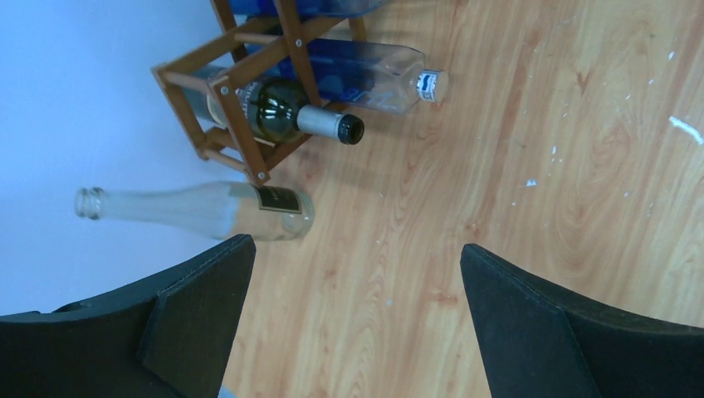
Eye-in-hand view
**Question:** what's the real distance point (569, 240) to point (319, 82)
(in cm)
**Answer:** It comes to 34.6 centimeters.

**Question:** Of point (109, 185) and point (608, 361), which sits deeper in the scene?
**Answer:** Point (109, 185), it's more distant.

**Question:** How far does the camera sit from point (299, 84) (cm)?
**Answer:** It's roughly 40.2 centimeters from the lens.

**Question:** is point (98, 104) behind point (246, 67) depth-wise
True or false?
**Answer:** true

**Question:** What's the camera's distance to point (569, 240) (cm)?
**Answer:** 36.8 centimeters, roughly.

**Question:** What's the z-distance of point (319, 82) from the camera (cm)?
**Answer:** I'd say 46.4 centimeters.

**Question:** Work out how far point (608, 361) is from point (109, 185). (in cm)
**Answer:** Best guess: 60.9 centimeters.

